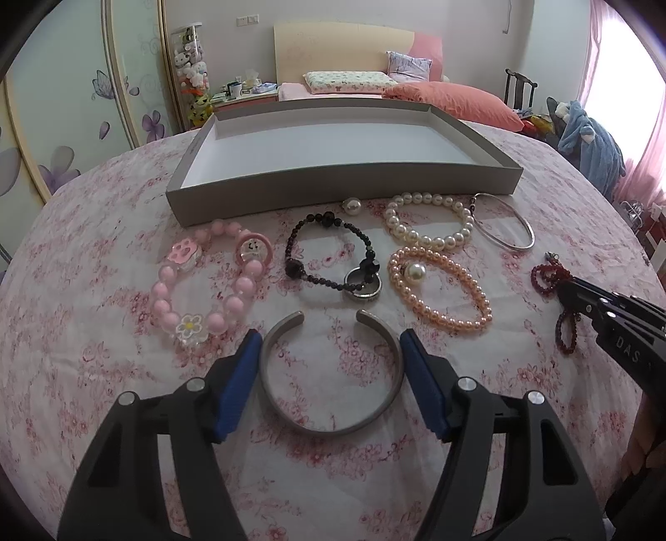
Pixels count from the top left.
Input: Which is closer: point [381, 204], point [398, 257]?
Output: point [398, 257]
Input: Which is closer: point [289, 354], point [309, 92]?
Output: point [289, 354]
Input: Estimate depth: point [457, 251]. Measure in inches.
Output: 6.5 inches
Input: Judging from the image, how far is point [289, 354] from point [357, 234] in inches?
Output: 3.2 inches
Input: distance camera point [357, 234]
Measure in inches.
Output: 6.1 inches
